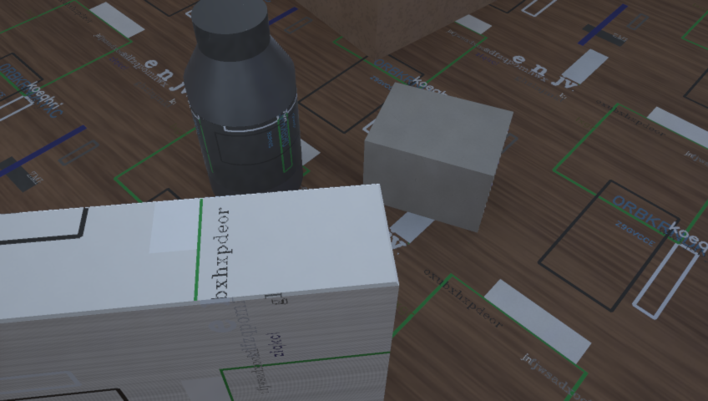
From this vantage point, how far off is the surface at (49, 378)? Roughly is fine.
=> about 18 cm
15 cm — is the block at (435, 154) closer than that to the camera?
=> no
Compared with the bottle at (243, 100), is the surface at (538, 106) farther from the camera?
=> yes
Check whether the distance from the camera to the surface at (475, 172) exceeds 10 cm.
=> yes
